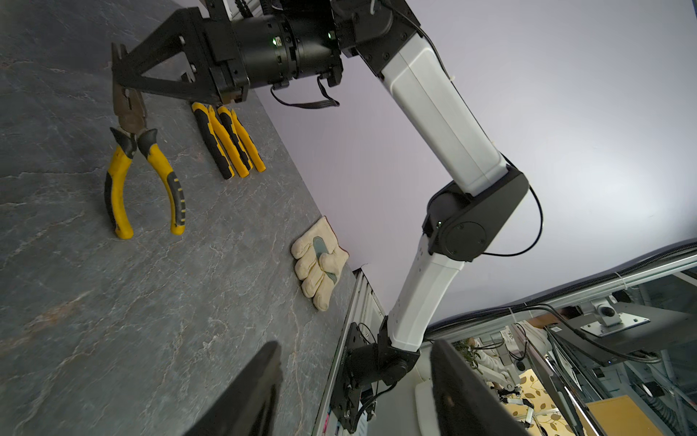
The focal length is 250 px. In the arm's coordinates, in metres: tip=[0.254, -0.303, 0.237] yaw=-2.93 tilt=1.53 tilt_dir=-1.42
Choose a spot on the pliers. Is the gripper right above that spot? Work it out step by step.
Pliers: at (134, 137)
Going straight down, the gripper lands: below the picture
Offset right in the picture ≈ -0.134 m
Offset up in the picture ≈ 0.161 m
Picture right, in the arm's axes = (cos(yaw), sin(yaw)) = (cos(-2.93), sin(-2.93)) = (-0.978, -0.210)
Picture up, in the arm's axes = (-sin(yaw), cos(yaw)) = (0.210, -0.978)
Move = offset right * picture right + offset up * picture up = -0.134 * (-0.978, -0.210) + 0.161 * (0.210, -0.978) = (0.165, -0.129) m
Target = tip + move = (0.254, -0.303) + (0.165, -0.129) = (0.419, -0.432) m
Length of the move = sqrt(0.165^2 + (-0.129)^2) = 0.209 m
Lined up (within 0.02 m)? 0.209 >= 0.02, so no
